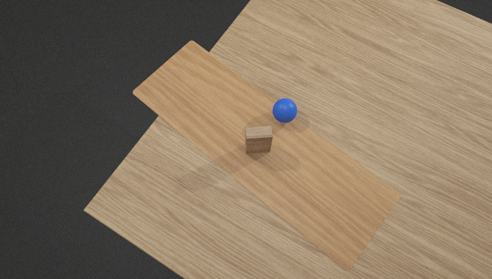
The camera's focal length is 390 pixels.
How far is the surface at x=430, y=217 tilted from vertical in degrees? 90°
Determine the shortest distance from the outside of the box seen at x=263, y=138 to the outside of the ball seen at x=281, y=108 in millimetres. 47 millimetres
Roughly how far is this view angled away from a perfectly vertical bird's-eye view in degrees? 24°
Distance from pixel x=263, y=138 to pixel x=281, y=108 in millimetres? 100 millimetres
